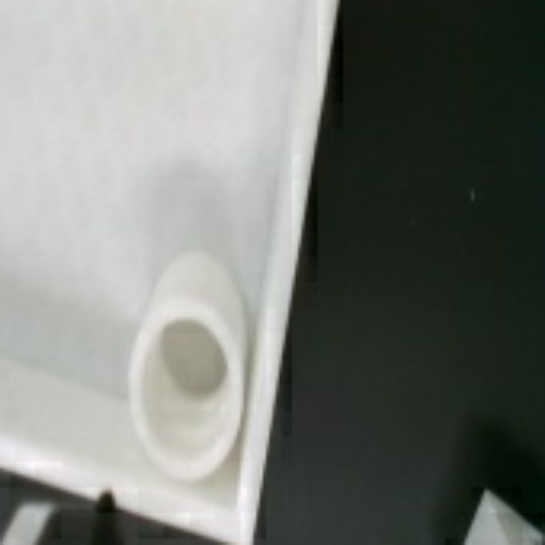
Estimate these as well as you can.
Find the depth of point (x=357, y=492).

19.1 centimetres

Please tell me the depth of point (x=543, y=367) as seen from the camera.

18.4 centimetres

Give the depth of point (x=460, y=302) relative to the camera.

17.9 centimetres

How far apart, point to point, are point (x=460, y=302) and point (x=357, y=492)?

5.5 centimetres

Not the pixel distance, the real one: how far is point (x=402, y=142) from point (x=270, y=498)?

8.7 centimetres

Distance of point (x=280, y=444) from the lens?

18.6 centimetres

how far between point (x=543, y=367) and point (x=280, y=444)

9.9 centimetres

